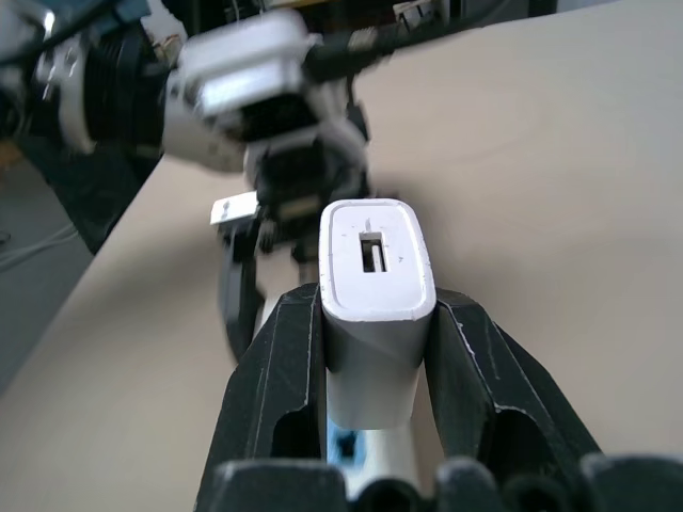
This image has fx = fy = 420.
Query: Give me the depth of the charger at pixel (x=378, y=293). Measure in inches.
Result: 3.3 in.
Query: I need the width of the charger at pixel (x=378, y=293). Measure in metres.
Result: 0.020 m.
